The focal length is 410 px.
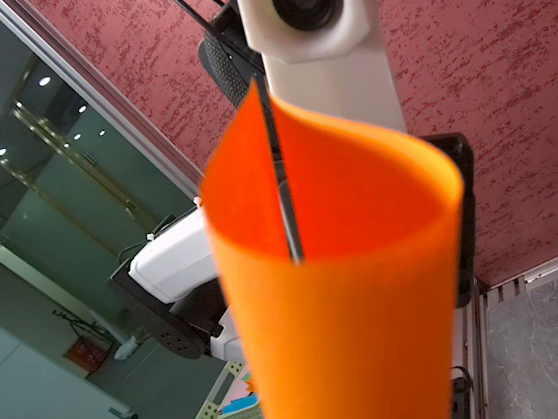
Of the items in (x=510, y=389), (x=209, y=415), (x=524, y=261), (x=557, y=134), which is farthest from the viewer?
(x=209, y=415)

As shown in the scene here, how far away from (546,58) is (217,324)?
1.669 ft

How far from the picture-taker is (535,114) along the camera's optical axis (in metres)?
0.52

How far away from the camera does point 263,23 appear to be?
0.12 m

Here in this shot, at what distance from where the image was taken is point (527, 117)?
20.75 inches

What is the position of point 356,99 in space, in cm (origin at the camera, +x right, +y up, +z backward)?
(2.9, 3.7, -15.0)

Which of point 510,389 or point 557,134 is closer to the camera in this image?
point 510,389

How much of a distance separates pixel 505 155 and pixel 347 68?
531 millimetres

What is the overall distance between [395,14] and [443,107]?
0.434ft

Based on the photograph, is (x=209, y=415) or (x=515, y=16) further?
(x=209, y=415)

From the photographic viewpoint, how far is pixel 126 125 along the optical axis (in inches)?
29.70

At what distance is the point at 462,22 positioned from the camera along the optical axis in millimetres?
507

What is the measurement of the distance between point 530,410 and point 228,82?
0.47 metres

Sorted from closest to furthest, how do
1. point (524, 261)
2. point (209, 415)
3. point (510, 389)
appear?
point (510, 389), point (524, 261), point (209, 415)

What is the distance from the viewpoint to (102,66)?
2.453ft

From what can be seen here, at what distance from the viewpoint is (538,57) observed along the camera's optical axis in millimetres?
487

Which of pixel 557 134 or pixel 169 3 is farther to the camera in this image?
pixel 169 3

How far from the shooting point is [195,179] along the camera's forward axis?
77.7cm

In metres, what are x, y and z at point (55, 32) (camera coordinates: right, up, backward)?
(-0.312, 0.240, -0.740)

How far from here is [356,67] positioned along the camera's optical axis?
5.45 inches

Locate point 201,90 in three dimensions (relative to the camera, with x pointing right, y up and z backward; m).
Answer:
(-0.108, 0.168, -0.703)

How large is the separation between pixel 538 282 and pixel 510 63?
1.018 ft

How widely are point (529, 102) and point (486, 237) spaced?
8.79 inches
